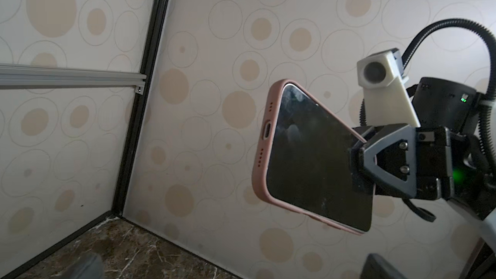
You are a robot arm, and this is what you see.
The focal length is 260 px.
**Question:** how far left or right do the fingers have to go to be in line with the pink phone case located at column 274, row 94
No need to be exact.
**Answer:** Right by 27 millimetres

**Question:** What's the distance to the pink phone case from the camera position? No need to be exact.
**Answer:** 160 millimetres

